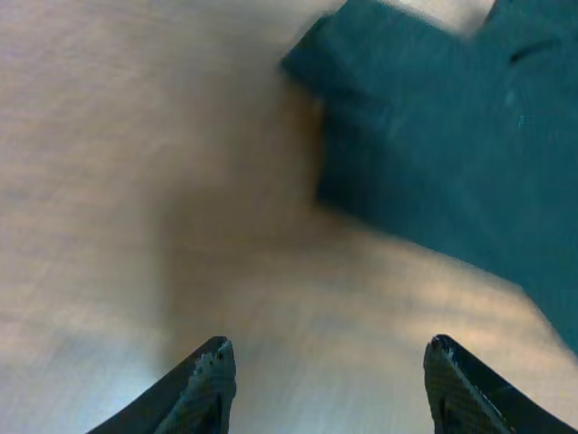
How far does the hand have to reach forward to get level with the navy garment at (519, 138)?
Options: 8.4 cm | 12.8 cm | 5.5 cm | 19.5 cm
12.8 cm
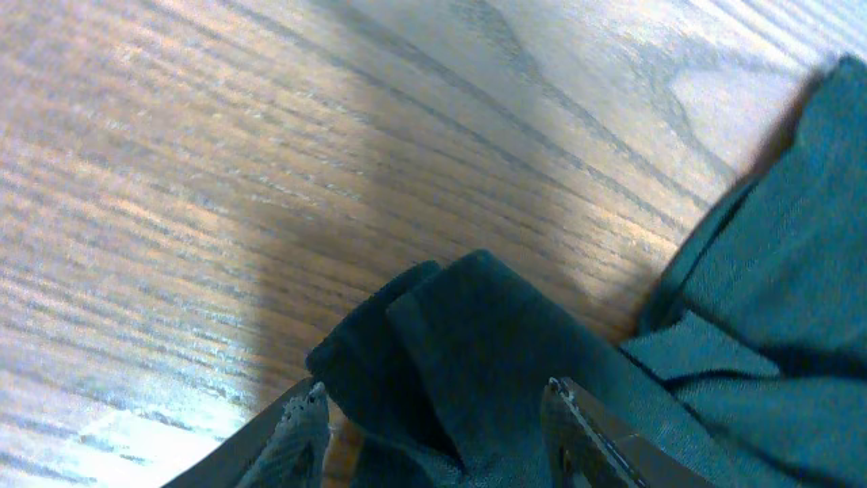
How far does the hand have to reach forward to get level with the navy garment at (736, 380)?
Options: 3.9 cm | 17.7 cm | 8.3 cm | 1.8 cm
3.9 cm
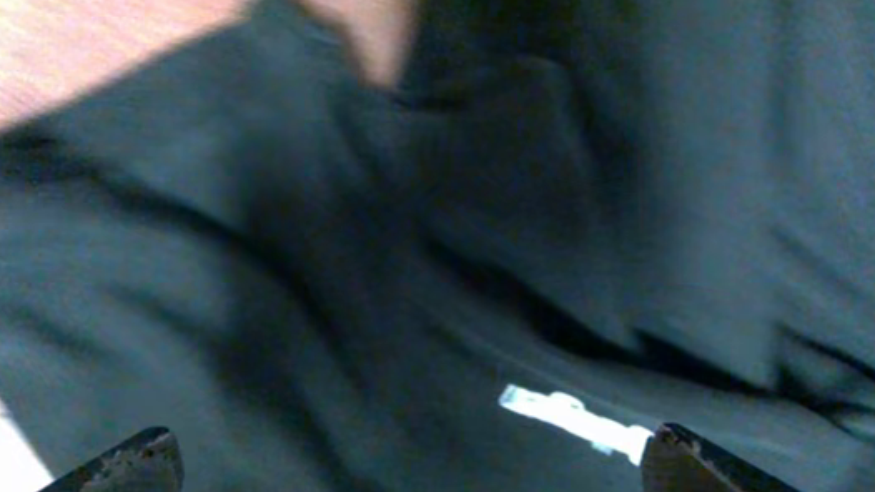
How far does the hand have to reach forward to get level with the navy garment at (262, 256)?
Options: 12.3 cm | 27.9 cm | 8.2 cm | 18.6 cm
8.2 cm
